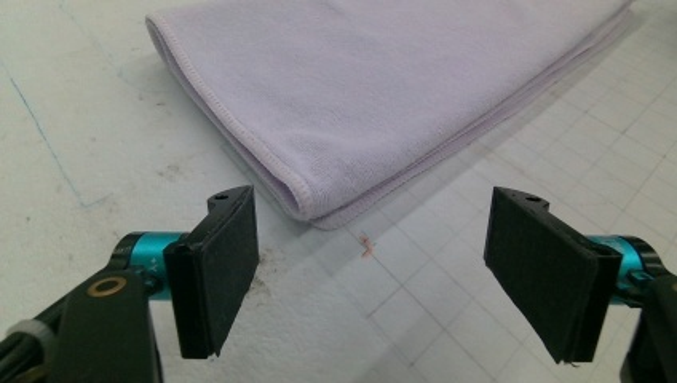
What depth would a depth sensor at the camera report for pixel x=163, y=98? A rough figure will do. 212 millimetres
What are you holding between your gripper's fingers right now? Nothing
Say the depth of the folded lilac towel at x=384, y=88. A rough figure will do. 207 millimetres
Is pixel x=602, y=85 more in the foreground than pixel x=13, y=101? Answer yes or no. no
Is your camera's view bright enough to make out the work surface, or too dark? Bright enough
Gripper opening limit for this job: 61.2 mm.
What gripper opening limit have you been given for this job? 61.2 mm
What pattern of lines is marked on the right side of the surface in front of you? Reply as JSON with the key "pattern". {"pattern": "grid"}
